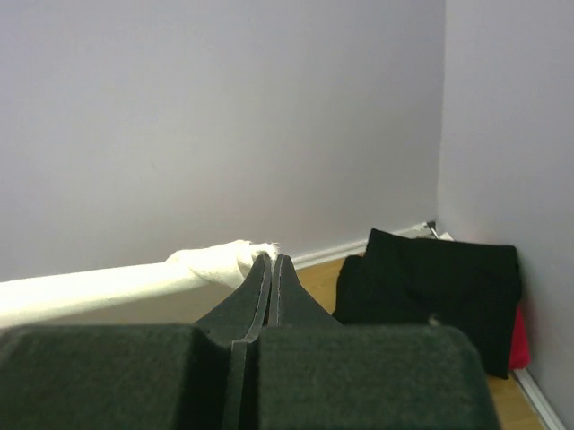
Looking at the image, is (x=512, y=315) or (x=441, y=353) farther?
(x=512, y=315)

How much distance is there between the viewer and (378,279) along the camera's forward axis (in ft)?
2.038

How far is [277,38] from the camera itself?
54.0cm

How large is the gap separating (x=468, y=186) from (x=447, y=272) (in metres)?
0.171

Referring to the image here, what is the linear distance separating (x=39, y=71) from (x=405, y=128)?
616 mm

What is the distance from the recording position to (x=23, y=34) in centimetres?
48.7

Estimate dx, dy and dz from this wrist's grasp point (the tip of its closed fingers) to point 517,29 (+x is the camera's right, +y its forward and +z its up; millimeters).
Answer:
(279, 268, 245)

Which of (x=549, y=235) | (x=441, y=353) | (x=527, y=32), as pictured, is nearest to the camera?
(x=441, y=353)

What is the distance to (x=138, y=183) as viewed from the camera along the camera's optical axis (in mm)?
663

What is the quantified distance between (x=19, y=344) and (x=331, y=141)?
0.660m

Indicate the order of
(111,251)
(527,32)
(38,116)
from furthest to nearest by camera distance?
1. (111,251)
2. (38,116)
3. (527,32)

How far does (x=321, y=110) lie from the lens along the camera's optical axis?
0.625m

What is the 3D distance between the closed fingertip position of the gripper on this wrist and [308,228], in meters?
0.651

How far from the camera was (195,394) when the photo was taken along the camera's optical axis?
0.038 m

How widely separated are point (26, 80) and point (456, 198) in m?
0.768

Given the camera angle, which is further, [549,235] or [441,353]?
[549,235]

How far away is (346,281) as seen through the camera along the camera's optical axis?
27.72 inches

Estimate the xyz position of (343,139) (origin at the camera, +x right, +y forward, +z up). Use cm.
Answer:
(10.3, 66.7, 14.7)

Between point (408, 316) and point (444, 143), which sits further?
point (444, 143)

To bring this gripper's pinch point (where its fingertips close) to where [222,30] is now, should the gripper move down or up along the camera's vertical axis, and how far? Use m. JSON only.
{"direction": "up", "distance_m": 0.299}

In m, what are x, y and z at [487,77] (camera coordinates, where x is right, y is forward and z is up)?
(0.283, 0.497, 0.199)

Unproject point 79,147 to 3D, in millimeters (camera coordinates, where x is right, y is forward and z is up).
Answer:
(-362, 601, 120)

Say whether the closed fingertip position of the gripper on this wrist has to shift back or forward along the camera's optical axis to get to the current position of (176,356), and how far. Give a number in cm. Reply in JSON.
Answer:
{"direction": "back", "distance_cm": 11.6}

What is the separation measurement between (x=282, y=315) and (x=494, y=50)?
0.533 meters

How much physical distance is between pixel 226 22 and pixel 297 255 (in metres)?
0.512

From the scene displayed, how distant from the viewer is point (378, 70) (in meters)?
0.593

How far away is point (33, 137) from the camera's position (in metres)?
0.579
